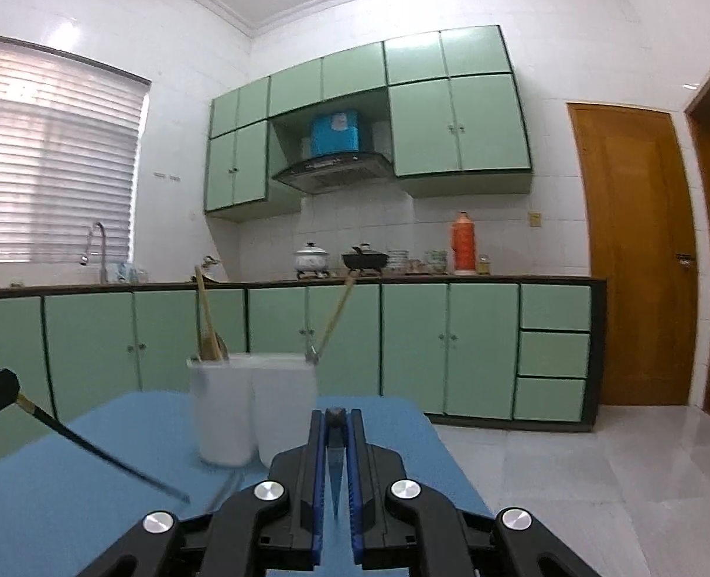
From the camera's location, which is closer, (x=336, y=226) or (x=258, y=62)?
(x=336, y=226)

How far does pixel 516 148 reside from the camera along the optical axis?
5.663 ft

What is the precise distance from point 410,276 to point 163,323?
132.1cm

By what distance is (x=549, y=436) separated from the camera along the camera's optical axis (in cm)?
149.8

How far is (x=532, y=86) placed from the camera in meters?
2.067

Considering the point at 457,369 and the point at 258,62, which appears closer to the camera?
the point at 457,369

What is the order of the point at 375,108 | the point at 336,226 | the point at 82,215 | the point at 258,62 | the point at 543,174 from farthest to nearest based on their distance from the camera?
the point at 258,62 > the point at 336,226 > the point at 375,108 > the point at 543,174 > the point at 82,215

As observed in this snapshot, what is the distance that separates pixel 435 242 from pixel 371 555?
94.44 inches

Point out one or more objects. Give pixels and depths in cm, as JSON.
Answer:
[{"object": "white holder", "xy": [253, 406], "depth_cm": 37.2}]

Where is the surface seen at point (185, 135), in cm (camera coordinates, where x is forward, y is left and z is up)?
(245.4, 130.5, 125.1)

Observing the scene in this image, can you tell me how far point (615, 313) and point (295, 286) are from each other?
207.3 centimetres

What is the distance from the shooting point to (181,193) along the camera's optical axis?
2436 mm

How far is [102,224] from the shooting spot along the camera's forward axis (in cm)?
165.2

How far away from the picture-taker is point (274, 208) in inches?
104.43

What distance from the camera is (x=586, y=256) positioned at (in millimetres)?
1961

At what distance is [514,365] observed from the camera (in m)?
1.646

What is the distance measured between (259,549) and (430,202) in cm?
247.5

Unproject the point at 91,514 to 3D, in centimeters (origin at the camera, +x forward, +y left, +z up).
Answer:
(21.4, 24.2, -20.1)
